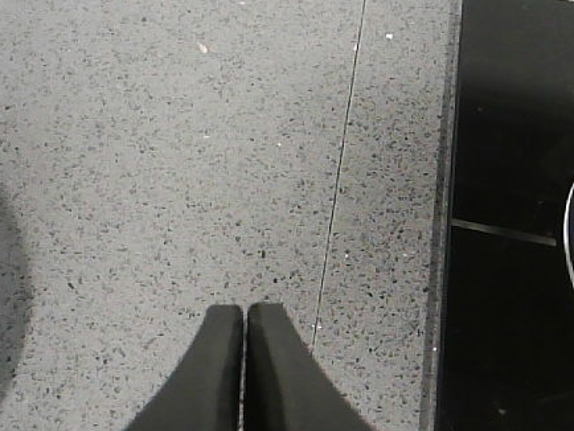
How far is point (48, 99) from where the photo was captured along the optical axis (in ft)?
1.18

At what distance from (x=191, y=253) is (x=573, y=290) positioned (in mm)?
194

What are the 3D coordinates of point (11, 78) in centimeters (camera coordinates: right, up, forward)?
(-15.7, 7.8, 36.4)

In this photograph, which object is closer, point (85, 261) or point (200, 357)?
point (200, 357)

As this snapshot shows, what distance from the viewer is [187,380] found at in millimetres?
89

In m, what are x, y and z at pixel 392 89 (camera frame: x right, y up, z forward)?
(0.063, 0.075, 0.392)

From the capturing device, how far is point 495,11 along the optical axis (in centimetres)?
42.2

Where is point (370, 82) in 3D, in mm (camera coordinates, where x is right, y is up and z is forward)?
(50, 80, 392)

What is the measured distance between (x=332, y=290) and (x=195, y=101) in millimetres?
134

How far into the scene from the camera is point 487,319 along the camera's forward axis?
1.097 feet

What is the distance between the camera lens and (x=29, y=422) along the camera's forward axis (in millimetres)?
291

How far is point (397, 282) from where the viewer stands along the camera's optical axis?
34.1 centimetres

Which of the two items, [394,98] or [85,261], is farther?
[394,98]

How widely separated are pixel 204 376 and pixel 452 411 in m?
0.25

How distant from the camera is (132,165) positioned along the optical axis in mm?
350

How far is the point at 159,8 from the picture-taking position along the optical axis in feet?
1.30

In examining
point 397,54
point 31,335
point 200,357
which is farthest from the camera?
point 397,54

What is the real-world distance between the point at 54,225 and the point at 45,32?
0.13 metres

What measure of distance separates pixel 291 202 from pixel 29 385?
157 millimetres

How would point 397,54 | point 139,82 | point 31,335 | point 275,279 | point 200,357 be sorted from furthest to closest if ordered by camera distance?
point 397,54 > point 139,82 > point 275,279 > point 31,335 > point 200,357

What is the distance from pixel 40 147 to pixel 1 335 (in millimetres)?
103

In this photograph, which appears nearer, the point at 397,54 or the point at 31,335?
the point at 31,335

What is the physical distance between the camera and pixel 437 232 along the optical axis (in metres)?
0.35
